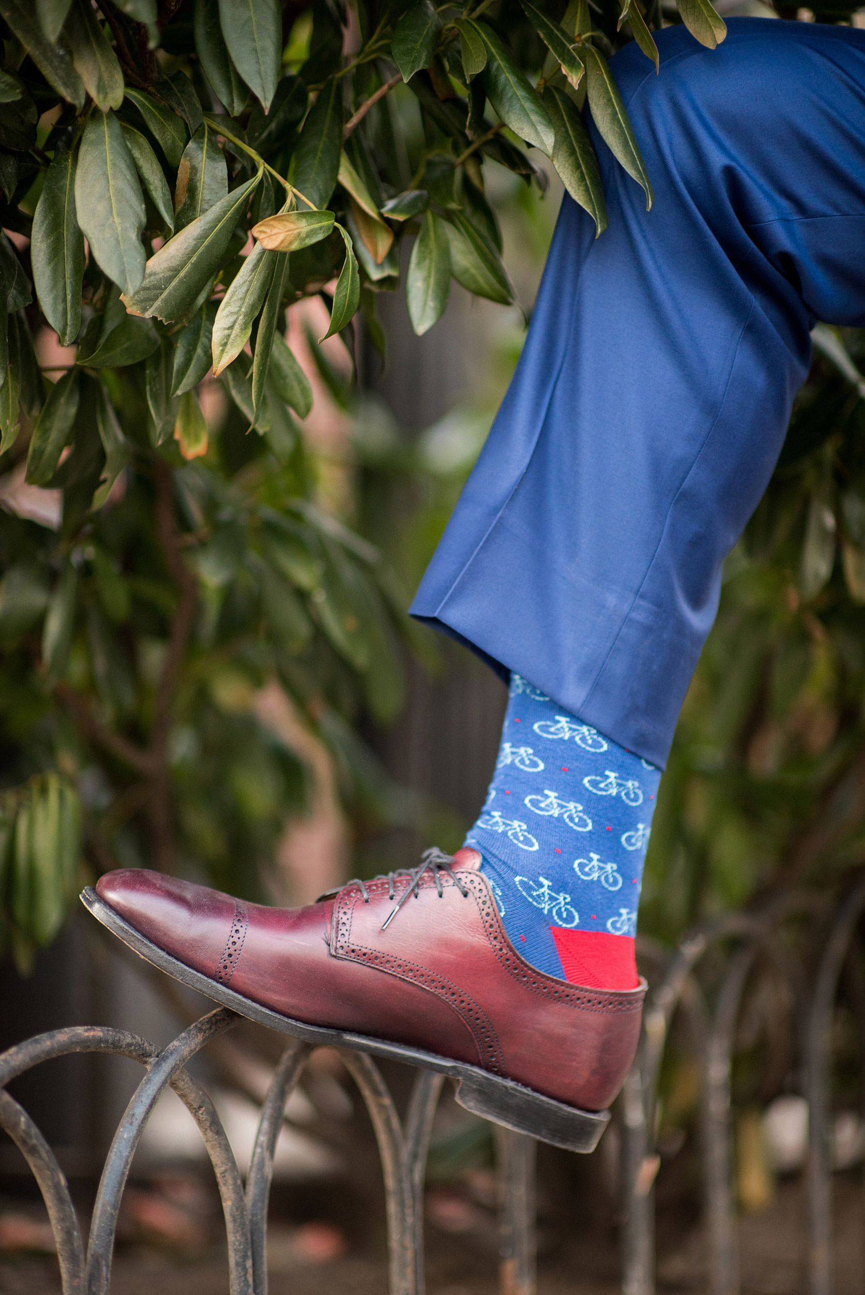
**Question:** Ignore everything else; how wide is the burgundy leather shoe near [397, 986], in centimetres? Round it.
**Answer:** 11 cm

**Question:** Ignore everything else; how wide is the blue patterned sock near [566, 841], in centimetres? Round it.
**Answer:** 10 cm

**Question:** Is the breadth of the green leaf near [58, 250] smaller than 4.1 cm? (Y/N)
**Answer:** Y

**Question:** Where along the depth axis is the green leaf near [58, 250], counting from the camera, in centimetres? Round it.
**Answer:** 77 cm

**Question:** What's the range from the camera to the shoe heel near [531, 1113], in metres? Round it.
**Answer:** 0.88 m

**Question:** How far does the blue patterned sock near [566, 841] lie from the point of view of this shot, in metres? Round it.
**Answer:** 0.86 m

